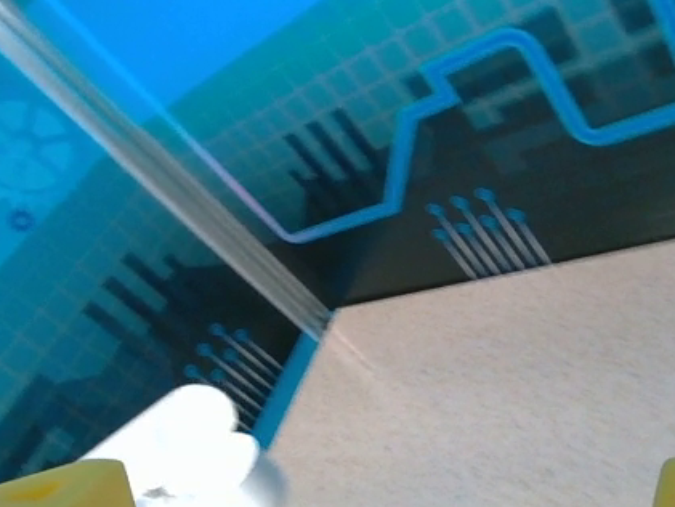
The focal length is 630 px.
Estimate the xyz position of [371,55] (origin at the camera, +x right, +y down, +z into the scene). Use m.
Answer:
(0.036, -0.205, 0.649)

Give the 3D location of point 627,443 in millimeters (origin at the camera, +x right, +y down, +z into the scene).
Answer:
(254, 166, 529)

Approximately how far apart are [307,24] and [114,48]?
287 millimetres

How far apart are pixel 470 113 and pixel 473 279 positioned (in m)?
0.266

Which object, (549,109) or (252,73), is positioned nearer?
(549,109)

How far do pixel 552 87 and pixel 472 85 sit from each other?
80 mm

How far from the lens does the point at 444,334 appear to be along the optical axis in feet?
2.620

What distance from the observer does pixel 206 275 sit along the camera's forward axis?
0.957m

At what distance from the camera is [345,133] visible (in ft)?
2.448

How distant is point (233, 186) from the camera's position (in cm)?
91.3

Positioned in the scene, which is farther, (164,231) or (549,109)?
(164,231)

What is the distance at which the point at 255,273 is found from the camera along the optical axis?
998mm

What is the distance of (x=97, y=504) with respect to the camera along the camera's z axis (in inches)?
3.39

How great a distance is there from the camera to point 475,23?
1.885 ft

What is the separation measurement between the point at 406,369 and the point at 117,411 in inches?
14.83

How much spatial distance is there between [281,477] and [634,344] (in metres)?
0.489

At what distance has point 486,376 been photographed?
697 mm

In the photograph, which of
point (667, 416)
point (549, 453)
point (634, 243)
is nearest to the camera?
point (667, 416)

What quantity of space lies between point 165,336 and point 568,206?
0.564 metres

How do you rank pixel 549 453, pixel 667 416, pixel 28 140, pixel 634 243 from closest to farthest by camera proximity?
1. pixel 667 416
2. pixel 549 453
3. pixel 634 243
4. pixel 28 140

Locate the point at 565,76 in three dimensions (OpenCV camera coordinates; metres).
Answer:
(0.213, -0.166, 0.573)

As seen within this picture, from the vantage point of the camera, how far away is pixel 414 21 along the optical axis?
0.600m
